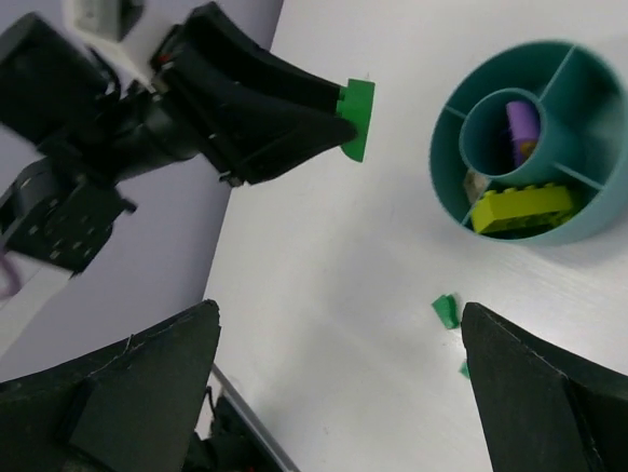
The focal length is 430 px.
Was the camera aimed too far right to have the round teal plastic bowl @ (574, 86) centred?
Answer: no
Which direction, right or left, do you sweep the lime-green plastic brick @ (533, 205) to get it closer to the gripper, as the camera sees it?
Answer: left
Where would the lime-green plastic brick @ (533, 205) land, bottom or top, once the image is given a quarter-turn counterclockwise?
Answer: top
